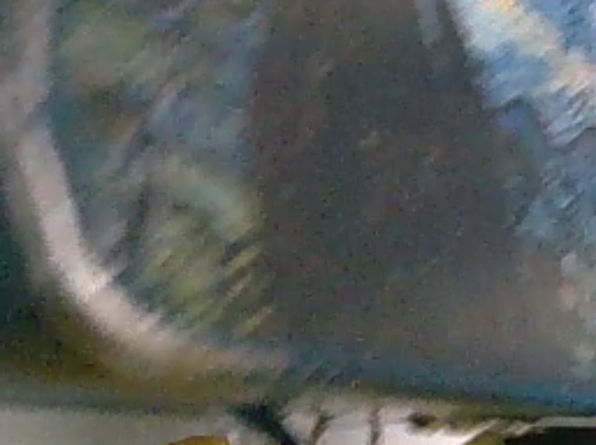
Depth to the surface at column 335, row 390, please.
about 7.3 cm
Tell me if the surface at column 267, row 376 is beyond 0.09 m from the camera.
no
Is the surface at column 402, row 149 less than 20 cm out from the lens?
yes
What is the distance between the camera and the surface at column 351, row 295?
about 7.3 cm
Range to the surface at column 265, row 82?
about 6.5 cm
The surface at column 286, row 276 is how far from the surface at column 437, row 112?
about 3.1 cm
